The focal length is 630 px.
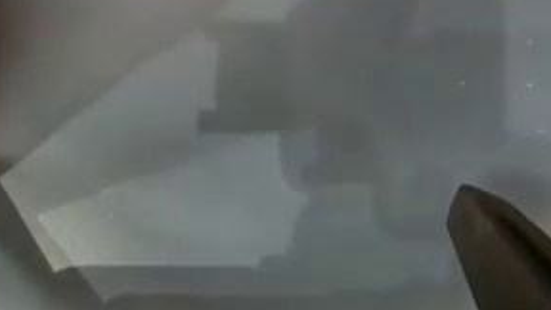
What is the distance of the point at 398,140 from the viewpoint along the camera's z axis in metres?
0.157

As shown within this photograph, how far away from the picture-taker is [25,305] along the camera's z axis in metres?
0.130

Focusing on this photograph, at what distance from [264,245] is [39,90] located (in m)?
0.063

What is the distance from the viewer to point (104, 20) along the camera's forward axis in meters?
0.148

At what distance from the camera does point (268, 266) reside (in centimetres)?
14.4

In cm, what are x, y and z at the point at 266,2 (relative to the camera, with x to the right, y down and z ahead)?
(-0.3, -3.5, 15.6)

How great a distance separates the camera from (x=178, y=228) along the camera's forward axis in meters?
0.141

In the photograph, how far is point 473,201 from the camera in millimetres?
127

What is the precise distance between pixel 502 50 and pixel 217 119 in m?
0.071

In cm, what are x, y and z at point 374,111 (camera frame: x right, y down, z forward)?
(2.2, -0.9, 15.7)

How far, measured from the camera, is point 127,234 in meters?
0.138

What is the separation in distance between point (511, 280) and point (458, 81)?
0.064 meters

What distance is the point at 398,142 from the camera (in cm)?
15.7

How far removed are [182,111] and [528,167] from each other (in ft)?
0.272

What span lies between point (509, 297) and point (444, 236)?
4.3 cm

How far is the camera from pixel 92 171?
0.140 m

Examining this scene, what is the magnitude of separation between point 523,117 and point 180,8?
8.5cm

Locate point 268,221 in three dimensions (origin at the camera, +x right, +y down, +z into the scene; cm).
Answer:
(-0.2, 1.6, 14.6)
